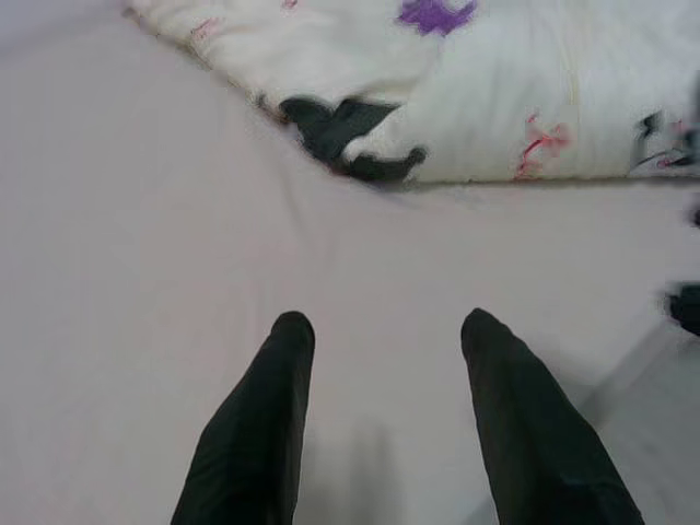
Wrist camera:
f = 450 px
What's nearer the camera in this picture, point (637,181) or point (165,378)? Tell me briefly.
Point (165,378) is in front.
Point (591,135) to point (590,217), how far? Tell me briefly.
That's roughly 7.6 centimeters.
Quick one: depth of point (591,135)? Tell me briefly.
39.5 centimeters, roughly.
Is point (399,308) nearer than 50 centimeters to the camera or not?
Yes.
